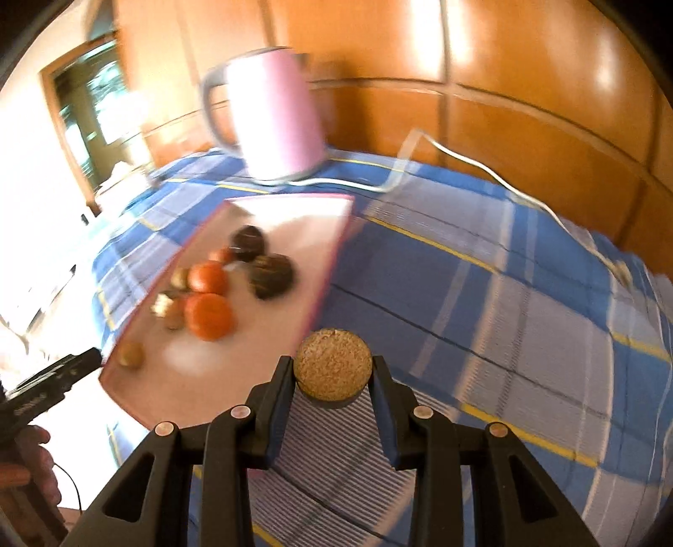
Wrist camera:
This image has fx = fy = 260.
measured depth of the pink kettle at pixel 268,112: 309 mm.
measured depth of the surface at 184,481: 53 mm.
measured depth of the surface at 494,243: 257 mm.
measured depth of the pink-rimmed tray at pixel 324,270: 208 mm.
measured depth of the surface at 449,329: 198 mm.
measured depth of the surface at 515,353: 173 mm.
